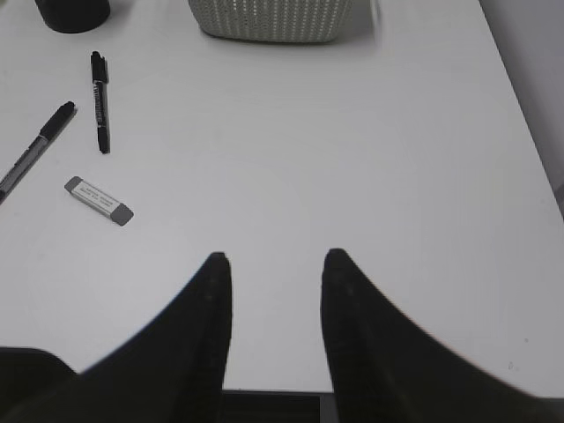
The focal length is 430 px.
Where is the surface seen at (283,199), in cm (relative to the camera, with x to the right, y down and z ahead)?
(0.0, 0.4, 37.7)

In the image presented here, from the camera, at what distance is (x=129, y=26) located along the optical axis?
1.622ft

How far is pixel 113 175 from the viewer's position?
15.08 inches

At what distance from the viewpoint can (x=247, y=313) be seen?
32.2 centimetres

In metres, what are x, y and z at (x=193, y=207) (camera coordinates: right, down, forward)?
(-0.077, 0.010, 0.369)

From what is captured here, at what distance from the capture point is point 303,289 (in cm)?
33.4

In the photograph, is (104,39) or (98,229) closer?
(98,229)

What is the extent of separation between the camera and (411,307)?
0.331 meters

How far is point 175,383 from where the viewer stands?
63mm

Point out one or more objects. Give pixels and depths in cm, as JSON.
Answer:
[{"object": "eraser", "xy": [100, 199], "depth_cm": 35.7}]

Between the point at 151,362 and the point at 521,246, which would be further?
the point at 521,246

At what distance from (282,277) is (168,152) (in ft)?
0.526

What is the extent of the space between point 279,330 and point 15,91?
35.1 cm

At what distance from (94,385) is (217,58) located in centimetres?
44.8

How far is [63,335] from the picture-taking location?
0.309 metres

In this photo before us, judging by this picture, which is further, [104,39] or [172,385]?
[104,39]

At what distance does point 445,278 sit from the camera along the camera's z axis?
0.344 meters

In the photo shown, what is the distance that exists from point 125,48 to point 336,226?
1.004 ft
